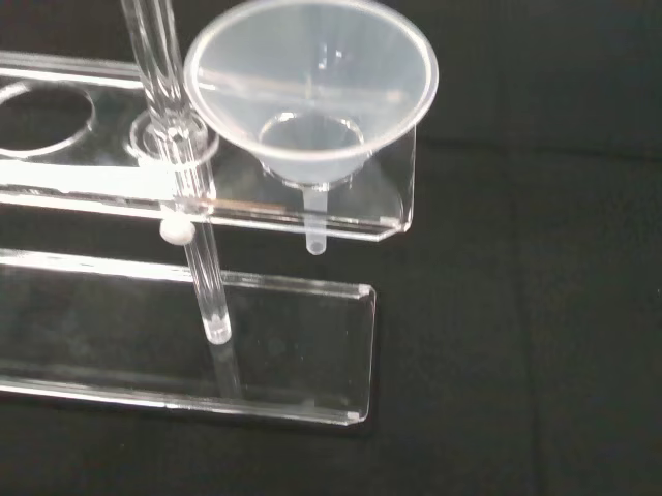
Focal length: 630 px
Operator: The funnel located at (x=311, y=87) to the spot at pixel (x=604, y=233), how far?
Robot: Close to 30.9 centimetres.
Operator: Is the funnel located at (x=311, y=87) nearer the camera than the spot at pixel (x=142, y=432) is? Write 1 for yes and 0 for no.
Robot: 1
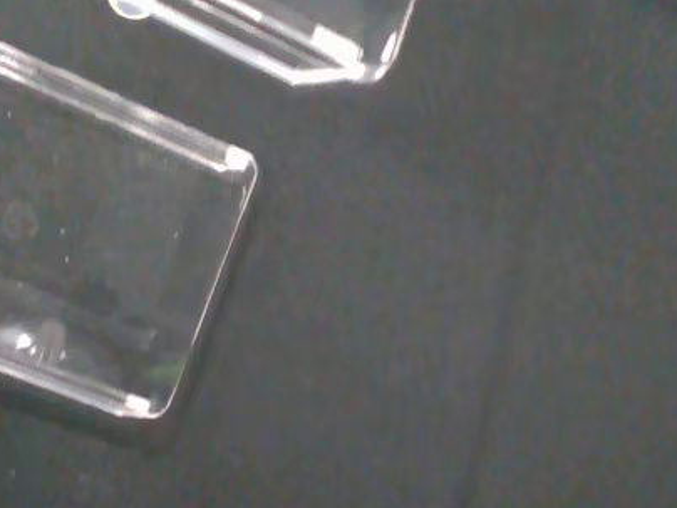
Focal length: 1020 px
Operator: The top plate located at (x=332, y=7) to the spot at pixel (x=433, y=96), how far?
Robot: Close to 24.1 centimetres.
Operator: Is the top plate located at (x=332, y=7) nearer the camera than the spot at pixel (x=610, y=279) is? Write 1 for yes and 0 for no.
Robot: 1
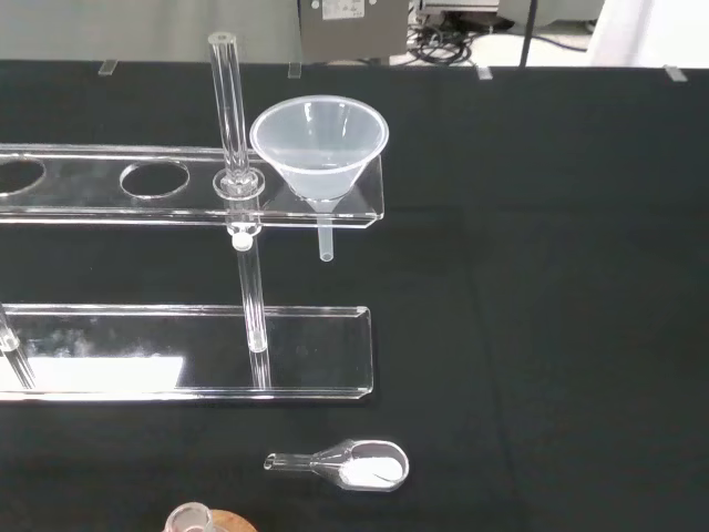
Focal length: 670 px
Operator: The funnel located at (x=319, y=137) to the shelf located at (x=90, y=212), how far?
Robot: Close to 15.9 centimetres.
Operator: Is the funnel located at (x=319, y=137) nearer the camera than the spot at pixel (x=444, y=36) is? Write 1 for yes and 0 for no.
Robot: 1
